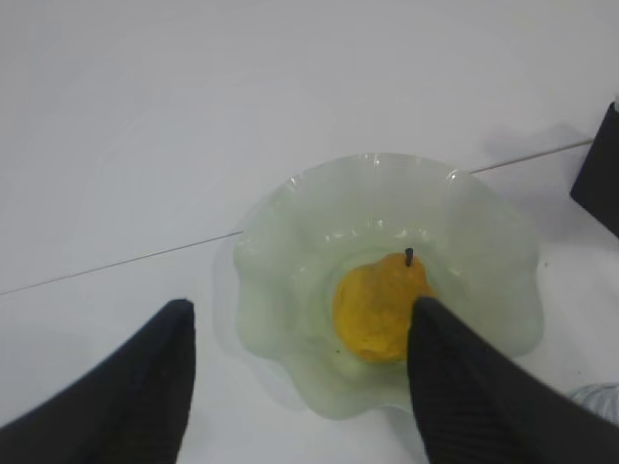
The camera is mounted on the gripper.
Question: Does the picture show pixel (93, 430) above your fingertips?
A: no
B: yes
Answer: A

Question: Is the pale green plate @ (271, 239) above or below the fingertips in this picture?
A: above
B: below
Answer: A

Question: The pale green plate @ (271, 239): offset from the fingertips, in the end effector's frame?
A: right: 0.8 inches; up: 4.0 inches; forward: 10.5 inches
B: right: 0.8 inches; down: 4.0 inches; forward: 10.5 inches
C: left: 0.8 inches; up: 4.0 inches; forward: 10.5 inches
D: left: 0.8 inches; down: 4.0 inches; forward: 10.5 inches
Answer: D

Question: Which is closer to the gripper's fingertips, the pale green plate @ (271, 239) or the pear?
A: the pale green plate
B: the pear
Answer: B

